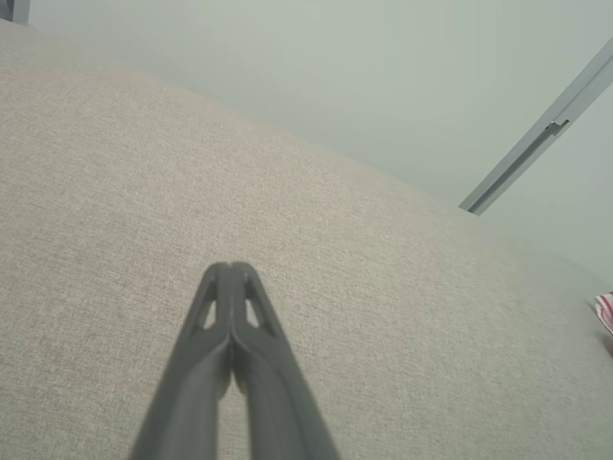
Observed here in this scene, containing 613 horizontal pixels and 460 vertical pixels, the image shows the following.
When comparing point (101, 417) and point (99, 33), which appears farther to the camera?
point (99, 33)

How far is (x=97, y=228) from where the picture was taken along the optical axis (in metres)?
0.240

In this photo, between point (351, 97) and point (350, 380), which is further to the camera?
point (351, 97)

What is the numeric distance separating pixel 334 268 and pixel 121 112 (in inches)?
9.30

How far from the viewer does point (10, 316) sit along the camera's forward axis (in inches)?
7.04

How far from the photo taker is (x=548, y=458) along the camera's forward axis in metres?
0.305

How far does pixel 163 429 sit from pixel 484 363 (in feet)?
1.098

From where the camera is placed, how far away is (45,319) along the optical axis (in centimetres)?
18.7

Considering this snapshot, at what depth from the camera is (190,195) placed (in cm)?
30.9

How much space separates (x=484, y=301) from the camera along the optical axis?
414mm

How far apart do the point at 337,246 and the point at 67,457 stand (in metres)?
0.253

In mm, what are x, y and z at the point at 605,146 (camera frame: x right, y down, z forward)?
(635, -179, 968)

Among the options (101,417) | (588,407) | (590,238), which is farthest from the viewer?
(590,238)

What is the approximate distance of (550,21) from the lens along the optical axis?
0.815 metres

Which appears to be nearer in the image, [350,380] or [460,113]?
[350,380]

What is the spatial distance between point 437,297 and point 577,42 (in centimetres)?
73.0

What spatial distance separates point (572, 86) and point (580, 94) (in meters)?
0.027

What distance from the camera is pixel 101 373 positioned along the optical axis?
0.608 ft

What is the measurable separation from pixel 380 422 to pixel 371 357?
0.146 feet

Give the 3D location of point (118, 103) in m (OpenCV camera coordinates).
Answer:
(-0.176, -0.120, 0.365)

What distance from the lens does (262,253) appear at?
30.2cm

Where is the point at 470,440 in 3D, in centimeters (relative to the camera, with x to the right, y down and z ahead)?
(10.7, 13.8, 27.9)

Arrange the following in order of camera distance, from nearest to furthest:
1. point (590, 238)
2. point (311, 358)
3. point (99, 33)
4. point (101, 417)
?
point (101, 417), point (311, 358), point (99, 33), point (590, 238)
